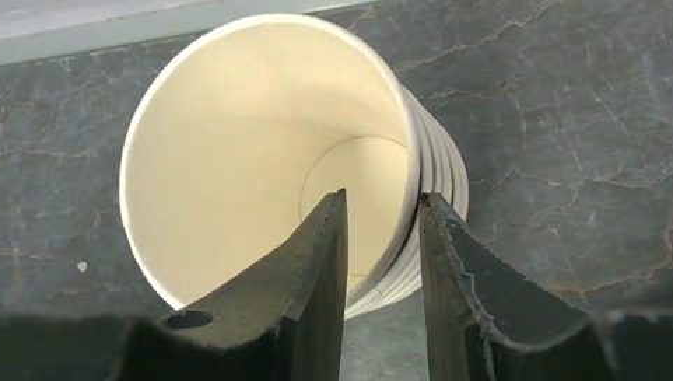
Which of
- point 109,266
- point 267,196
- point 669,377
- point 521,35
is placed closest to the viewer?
point 669,377

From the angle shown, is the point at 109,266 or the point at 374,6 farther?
the point at 109,266

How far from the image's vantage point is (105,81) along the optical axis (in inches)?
17.17

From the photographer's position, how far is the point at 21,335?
3.5cm

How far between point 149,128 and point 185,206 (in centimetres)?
2.9

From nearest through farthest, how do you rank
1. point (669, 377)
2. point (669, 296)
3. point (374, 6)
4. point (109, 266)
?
point (669, 377), point (669, 296), point (374, 6), point (109, 266)

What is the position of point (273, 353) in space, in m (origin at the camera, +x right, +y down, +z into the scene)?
(-0.006, 0.016, 0.061)

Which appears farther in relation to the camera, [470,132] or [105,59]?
[105,59]

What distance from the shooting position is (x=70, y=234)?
430mm

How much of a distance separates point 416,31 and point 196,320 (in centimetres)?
31.8

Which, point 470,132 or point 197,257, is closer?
point 197,257

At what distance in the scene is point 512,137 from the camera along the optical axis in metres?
0.339

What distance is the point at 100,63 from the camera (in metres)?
0.440

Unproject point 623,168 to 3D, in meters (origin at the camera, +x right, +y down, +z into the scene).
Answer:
(0.157, -0.012, 0.318)

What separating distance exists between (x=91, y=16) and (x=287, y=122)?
28.4 centimetres

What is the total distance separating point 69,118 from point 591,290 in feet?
1.192

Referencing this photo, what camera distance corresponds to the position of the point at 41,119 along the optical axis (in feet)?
1.478

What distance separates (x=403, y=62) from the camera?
1.203 feet

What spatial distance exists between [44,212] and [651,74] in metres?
0.403

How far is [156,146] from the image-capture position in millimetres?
185

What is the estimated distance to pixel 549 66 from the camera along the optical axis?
1.105 feet

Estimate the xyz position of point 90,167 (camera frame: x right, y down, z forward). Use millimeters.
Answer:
(-168, -17, 431)

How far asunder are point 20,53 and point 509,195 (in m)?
0.374
